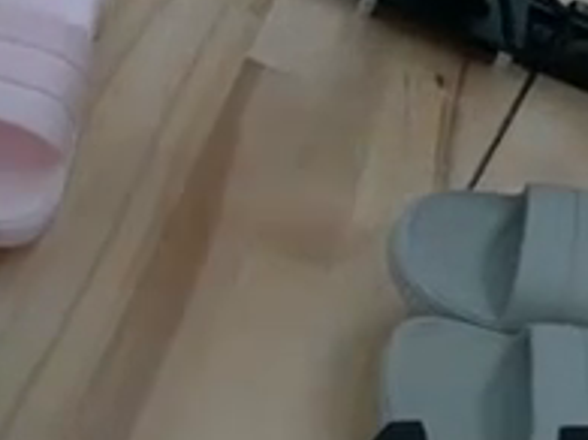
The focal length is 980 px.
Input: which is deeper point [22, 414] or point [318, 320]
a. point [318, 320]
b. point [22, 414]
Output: a. point [318, 320]
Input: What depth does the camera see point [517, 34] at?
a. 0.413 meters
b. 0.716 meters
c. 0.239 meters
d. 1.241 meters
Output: b. 0.716 meters
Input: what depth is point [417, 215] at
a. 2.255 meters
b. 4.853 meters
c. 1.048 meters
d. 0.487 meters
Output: d. 0.487 meters
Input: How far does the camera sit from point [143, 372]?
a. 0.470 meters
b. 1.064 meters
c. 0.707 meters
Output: a. 0.470 meters
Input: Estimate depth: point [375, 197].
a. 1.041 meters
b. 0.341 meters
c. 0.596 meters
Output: c. 0.596 meters
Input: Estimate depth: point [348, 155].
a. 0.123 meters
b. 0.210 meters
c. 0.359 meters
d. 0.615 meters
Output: d. 0.615 meters
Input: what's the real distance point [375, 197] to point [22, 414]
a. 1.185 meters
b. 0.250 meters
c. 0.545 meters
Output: b. 0.250 meters
